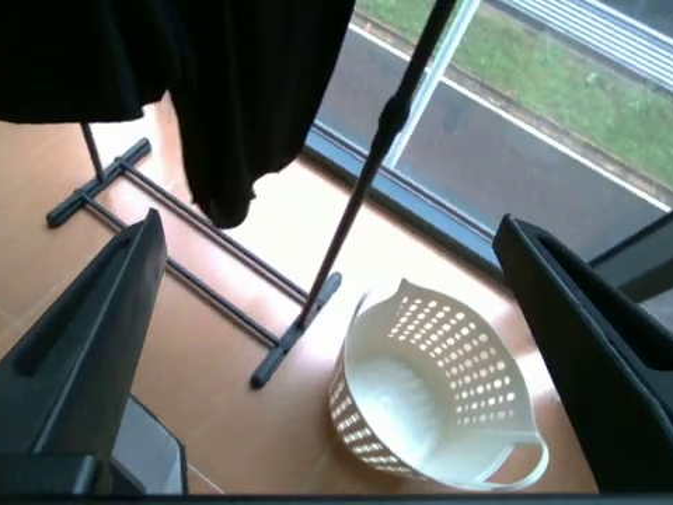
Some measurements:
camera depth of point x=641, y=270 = 1177 millimetres.
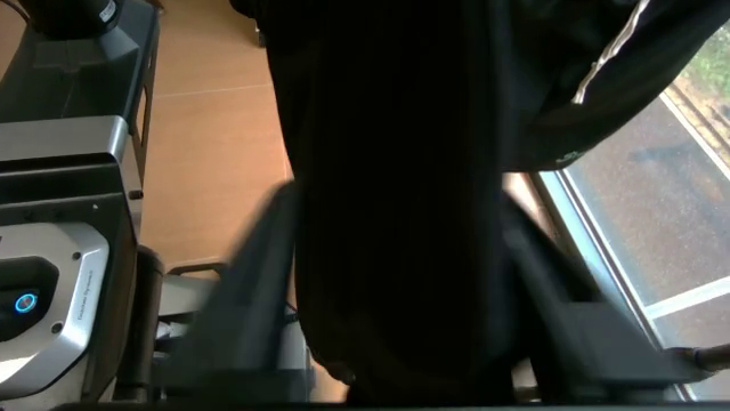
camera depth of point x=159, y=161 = 1400 millimetres.
